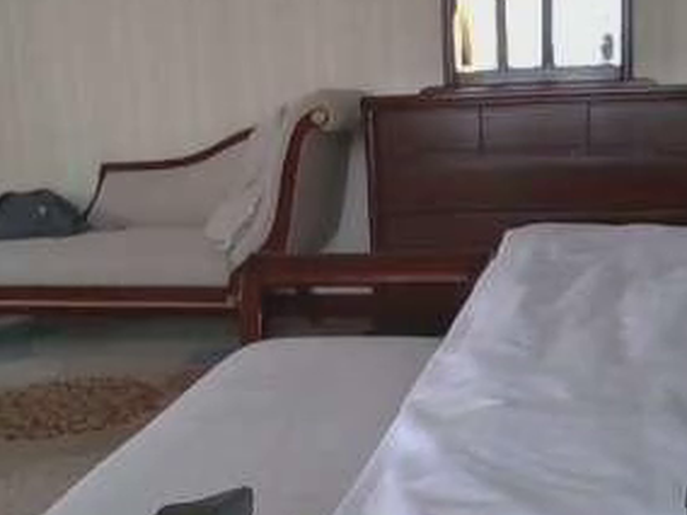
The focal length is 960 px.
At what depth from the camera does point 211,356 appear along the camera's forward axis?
3264mm

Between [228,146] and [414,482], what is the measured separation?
3.111 metres

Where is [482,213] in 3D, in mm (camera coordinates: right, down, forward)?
(465, -143, 3157)

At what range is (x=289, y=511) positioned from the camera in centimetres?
103.9

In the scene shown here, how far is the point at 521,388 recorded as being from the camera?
84.9 cm

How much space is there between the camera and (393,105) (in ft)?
10.355

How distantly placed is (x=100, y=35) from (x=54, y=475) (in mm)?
2068

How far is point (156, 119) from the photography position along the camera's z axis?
384.2 centimetres

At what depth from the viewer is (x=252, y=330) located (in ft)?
5.921

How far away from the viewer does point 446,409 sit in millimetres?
857

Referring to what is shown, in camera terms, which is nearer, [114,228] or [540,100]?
[540,100]

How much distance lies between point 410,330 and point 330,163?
63.5 cm

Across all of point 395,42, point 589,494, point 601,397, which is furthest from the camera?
point 395,42

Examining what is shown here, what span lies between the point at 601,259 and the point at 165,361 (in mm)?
2122

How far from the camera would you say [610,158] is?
9.995 feet

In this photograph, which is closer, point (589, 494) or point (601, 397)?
point (589, 494)

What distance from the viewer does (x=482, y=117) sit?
310.6 centimetres

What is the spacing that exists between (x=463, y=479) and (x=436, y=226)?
2.574m

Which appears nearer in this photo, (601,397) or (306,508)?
(601,397)

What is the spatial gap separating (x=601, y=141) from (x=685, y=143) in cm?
26.7

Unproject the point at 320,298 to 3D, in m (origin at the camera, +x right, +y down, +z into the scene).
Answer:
(-0.085, 0.164, 3.776)

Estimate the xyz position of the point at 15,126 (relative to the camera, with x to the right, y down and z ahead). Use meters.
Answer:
(-1.314, -0.524, 3.981)

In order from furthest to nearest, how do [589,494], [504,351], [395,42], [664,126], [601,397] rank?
[395,42] > [664,126] > [504,351] > [601,397] > [589,494]
